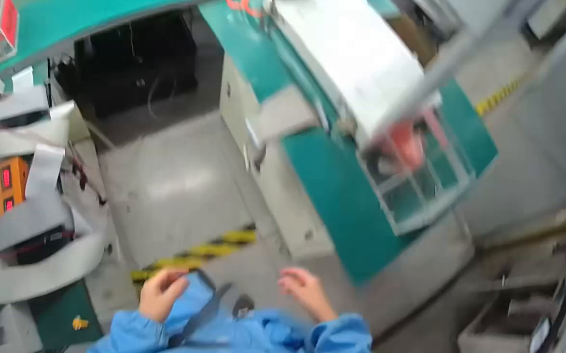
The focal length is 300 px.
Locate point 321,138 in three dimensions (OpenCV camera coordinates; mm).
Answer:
(107, -103, 805)

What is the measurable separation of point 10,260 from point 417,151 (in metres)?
1.083

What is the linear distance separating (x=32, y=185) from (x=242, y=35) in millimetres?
777

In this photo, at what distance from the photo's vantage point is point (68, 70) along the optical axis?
4.001ft

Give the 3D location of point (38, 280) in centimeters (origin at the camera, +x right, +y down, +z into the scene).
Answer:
(-54.4, 26.0, 47.6)

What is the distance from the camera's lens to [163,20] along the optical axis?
126.1 cm

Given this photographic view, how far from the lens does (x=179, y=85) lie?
1422 mm

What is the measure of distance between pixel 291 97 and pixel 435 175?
510 millimetres

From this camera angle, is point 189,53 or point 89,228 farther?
point 189,53

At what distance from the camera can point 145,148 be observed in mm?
1410

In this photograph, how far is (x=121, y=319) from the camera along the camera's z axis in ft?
1.131

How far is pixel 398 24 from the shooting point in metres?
0.962

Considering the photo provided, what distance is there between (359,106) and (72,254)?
854 millimetres

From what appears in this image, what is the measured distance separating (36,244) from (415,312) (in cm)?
160.3

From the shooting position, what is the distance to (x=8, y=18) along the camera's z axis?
1.844 ft

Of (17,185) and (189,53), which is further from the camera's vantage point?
(189,53)

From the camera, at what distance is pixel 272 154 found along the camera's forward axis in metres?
0.960

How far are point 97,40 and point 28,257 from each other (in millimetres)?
1172

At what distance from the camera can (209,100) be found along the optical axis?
1602 mm

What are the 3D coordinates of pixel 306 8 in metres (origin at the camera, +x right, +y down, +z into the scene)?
(0.101, -0.556, 0.877)
